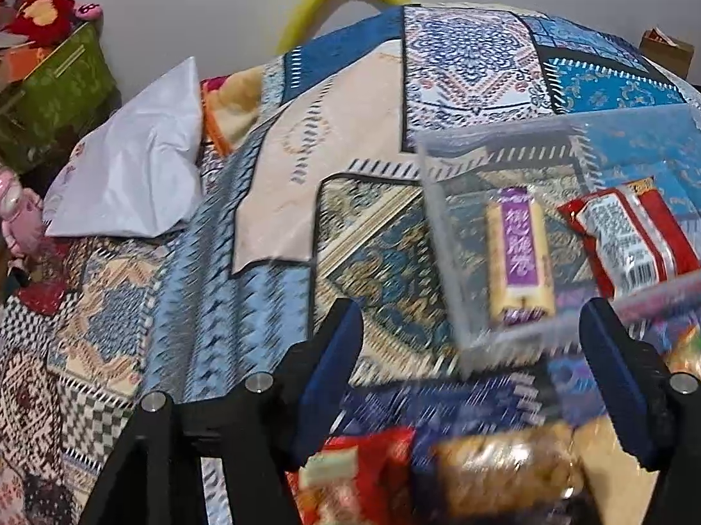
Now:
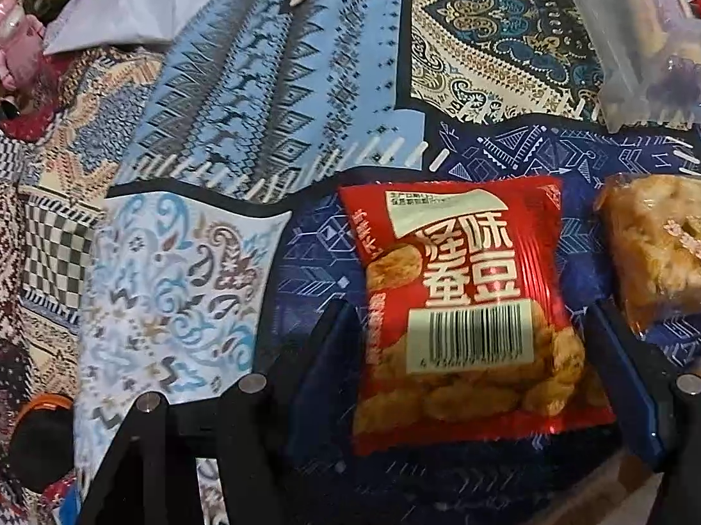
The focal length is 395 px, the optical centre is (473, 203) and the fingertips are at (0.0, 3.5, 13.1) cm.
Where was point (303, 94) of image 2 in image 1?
[251, 366]
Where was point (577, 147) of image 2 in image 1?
[432, 401]
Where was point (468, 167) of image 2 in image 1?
[359, 420]
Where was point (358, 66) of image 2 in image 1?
[281, 347]
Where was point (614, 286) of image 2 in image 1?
[445, 507]
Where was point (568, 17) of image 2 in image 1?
[437, 271]
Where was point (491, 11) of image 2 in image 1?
[378, 272]
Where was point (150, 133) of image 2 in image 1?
[157, 384]
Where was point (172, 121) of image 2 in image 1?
[170, 377]
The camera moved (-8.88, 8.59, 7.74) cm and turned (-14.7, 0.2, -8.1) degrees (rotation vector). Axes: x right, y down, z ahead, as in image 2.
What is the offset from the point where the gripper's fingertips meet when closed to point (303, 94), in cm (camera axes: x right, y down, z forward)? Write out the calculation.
Same point in image 1: (251, 366)
Lens distortion: too large to triangulate
Depth by eye ≈ 18.2 cm
Right of the camera ≈ -8.7 cm
Down from the camera ≈ -5.6 cm
From the fingertips = (right, down, depth) − fingertips = (-8.7, -5.6, 18.2) − (0.0, 3.5, 13.1) = (-8.7, -9.1, 5.1) cm
Between the fingers? no
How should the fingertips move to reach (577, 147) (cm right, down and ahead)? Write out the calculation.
Same point in image 1: (432, 401)
Lens distortion: too large to triangulate
Depth by eye ≈ 17.7 cm
Right of the camera ≈ 4.8 cm
Down from the camera ≈ -2.6 cm
From the fingertips = (right, down, depth) − fingertips = (4.8, -2.6, 17.7) − (0.0, 3.5, 13.1) = (4.8, -6.1, 4.6) cm
Between the fingers? no
